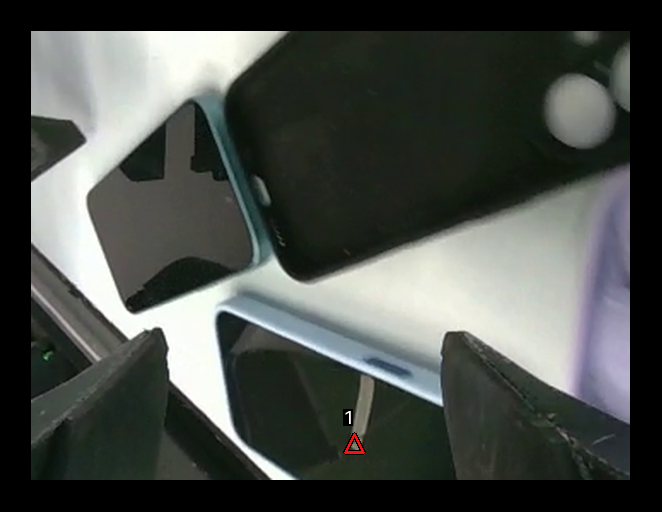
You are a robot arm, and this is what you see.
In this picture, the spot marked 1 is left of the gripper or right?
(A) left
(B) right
(B)
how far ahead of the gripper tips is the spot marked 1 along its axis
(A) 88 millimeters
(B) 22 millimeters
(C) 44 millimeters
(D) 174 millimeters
(B)
